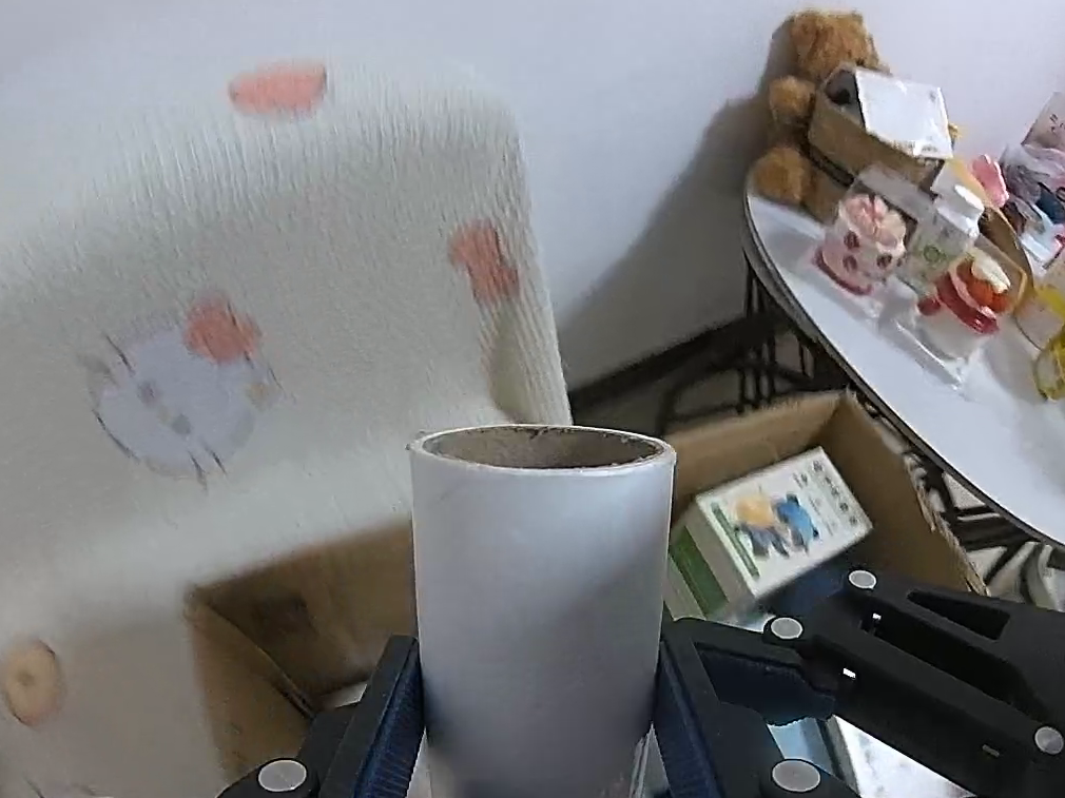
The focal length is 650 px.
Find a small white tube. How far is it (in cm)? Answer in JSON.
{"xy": [540, 530], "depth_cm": 9.6}
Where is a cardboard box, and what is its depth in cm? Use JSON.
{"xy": [283, 635], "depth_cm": 20.0}
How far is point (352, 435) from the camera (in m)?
0.39
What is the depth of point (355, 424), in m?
0.39
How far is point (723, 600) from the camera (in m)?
0.24
